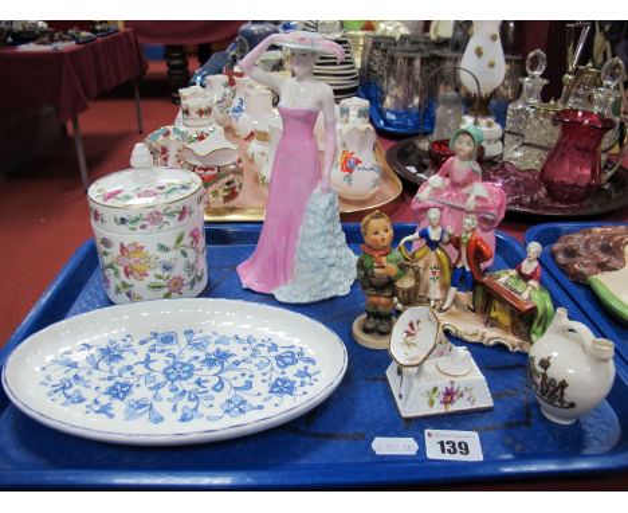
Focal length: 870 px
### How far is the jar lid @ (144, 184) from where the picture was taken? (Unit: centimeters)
78.8 centimetres

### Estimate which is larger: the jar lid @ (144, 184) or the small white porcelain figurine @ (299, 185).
The small white porcelain figurine

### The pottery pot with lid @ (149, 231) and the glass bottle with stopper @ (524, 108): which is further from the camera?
The glass bottle with stopper

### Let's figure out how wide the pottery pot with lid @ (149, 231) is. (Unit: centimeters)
9.7 centimetres

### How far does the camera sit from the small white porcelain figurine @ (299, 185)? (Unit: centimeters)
80.7 centimetres

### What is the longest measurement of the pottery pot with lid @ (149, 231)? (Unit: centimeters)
14.0 centimetres

